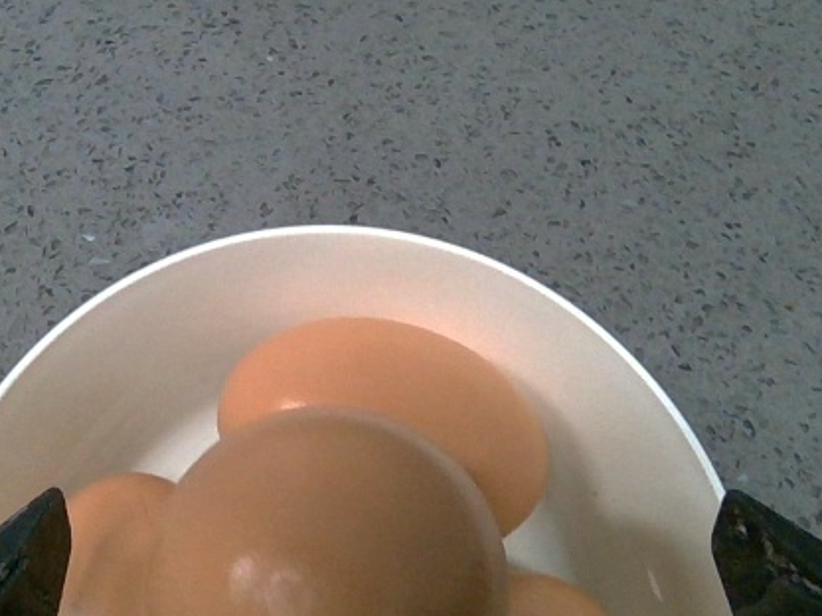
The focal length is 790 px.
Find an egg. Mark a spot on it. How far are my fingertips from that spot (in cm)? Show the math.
Where the fingertips would meet: pixel (373, 513), depth: about 10.0 cm
Egg: pixel (404, 374), depth: about 12.6 cm
Ahead = object depth - fingertip depth = 12.6 - 10.0 = 2.6 cm
Right of the fingertips: about 0.7 cm
Down from the fingertips: about -1.6 cm
Distance = sqrt(ahead^2 + right^2 + down^2) = sqrt(2.6^2 + 0.7^2 + (-1.6)^2) = 3.1 cm
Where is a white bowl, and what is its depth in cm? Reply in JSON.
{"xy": [115, 393], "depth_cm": 13.1}
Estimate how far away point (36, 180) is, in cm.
19.4
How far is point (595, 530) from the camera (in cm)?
12.9
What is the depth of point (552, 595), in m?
0.12
